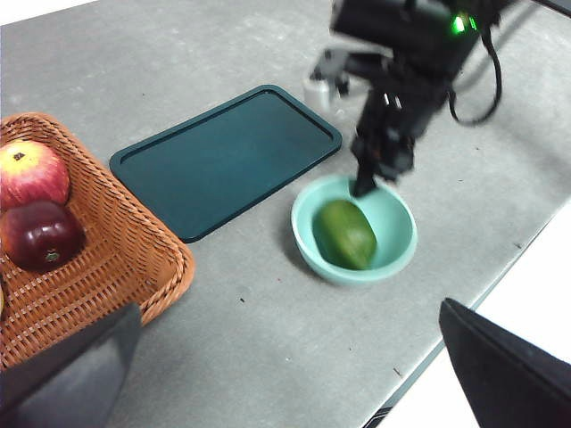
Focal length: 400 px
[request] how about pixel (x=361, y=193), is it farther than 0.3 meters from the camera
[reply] yes
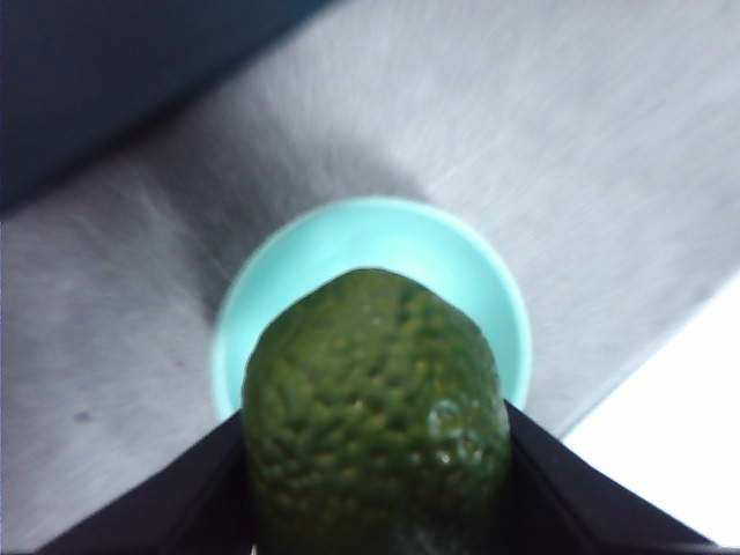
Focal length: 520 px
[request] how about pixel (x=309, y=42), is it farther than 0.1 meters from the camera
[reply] yes
